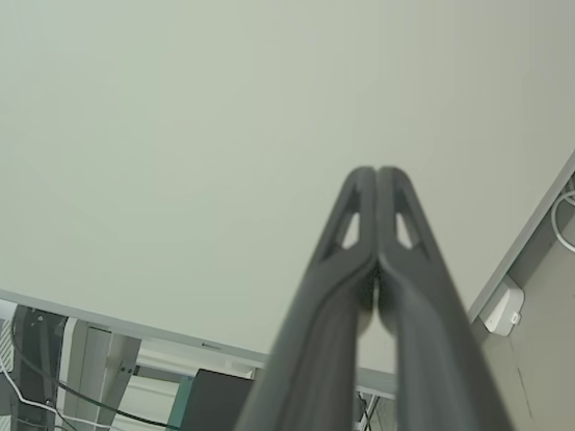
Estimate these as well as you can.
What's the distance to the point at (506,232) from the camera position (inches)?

31.4 in.

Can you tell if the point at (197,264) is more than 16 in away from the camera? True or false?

True.

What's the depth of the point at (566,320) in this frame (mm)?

749 mm.

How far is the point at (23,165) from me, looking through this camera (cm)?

81.1 cm.

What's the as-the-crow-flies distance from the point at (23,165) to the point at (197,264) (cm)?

29.4 cm.

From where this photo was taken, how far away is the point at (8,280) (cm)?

95.4 cm.

